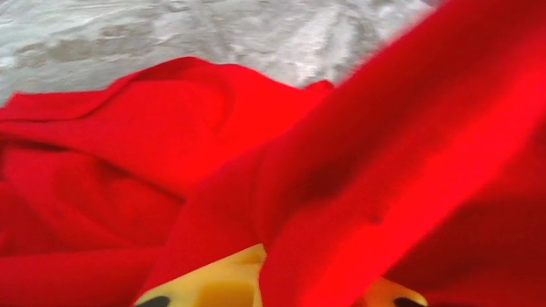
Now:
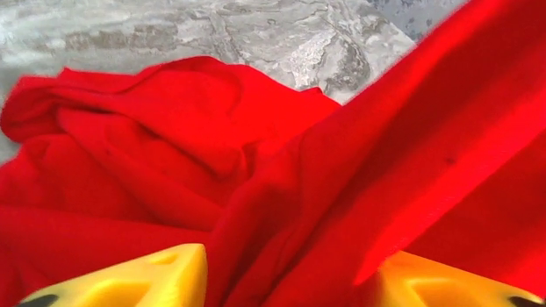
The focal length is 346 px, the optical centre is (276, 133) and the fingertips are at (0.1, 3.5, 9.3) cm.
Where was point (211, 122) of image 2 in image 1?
[195, 146]
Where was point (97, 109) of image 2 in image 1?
[50, 145]
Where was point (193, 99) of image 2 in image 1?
[171, 117]
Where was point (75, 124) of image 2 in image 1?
[21, 171]
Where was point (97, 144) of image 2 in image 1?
[43, 200]
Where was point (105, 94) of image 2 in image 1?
[63, 122]
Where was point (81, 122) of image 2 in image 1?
[27, 166]
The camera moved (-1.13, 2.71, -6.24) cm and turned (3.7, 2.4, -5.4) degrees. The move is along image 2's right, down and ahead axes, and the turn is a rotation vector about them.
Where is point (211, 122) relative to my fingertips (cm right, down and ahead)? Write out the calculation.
Match in image 1: (195, 146)
Lens distortion: small
Without the rotation = (195, 146) rotated by (-3.7, -2.4, 5.4) degrees = (177, 160)
Shift in y = 160 - 122 = 38 px
Pixels from centre = 160 - 133 = 27 px
Depth = (focal length · move down - pixels from centre · move ahead) / shift = (346 · 2.71 - 27 · (-6.24)) / 38 = (937.66 - (-168.48)) / 38 = 1106.14 / 38 = 29.1 cm
Right of the camera = (x - centre x) · depth / focal length = (211 - 276) · 29.1 / 346 = -5.5 cm
Down from the camera = (y - centre y) · depth / focal length = (122 - 133) · 29.1 / 346 = -0.9 cm
Offset = (right, down, depth) - fingertips = (-5.5, -0.9, 29.1) - (0.1, 3.5, 9.3) = (-5.6, -4.4, 19.8) cm
If I closed now, would that point be between the fingertips? no
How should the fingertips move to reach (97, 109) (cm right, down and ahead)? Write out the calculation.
Match in image 1: (50, 145)
Lens distortion: small
Without the rotation = (50, 145) rotated by (-3.7, -2.4, 5.4) degrees = (27, 145)
Shift in x = 27 - 97 = -70 px
Pixels from centre = 27 - 276 = -249 px
Depth = (focal length · move right - pixels from centre · move ahead) / shift = (346 · (-1.13) - (-249) · (-6.24)) / (-70) = (-390.98 - 1553.76) / (-70) = -1944.74 / (-70) = 27.8 cm
Right of the camera = (x - centre x) · depth / focal length = (97 - 276) · 27.8 / 346 = -14.4 cm
Down from the camera = (y - centre y) · depth / focal length = (109 - 133) · 27.8 / 346 = -1.9 cm
Offset = (right, down, depth) - fingertips = (-14.4, -1.9, 27.8) - (0.1, 3.5, 9.3) = (-14.5, -5.4, 18.5) cm
If I closed now, would that point be between the fingertips? no
